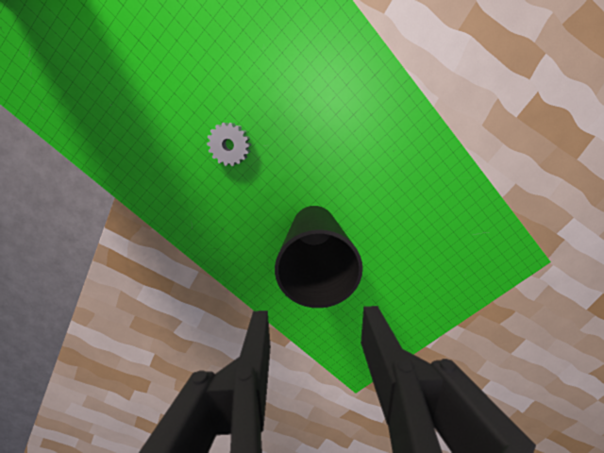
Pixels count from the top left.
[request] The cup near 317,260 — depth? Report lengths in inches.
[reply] 11.5 inches, roughly.
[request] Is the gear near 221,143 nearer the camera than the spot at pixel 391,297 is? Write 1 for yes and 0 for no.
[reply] 1
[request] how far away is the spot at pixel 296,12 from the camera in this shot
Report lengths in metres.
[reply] It's 0.252 metres away.
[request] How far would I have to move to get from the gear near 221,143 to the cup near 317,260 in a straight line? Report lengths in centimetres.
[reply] I'd say 15.3 centimetres.
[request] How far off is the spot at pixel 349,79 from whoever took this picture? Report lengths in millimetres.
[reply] Somewhere near 270 millimetres.
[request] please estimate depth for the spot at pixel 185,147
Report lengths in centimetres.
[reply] Around 29.2 centimetres.
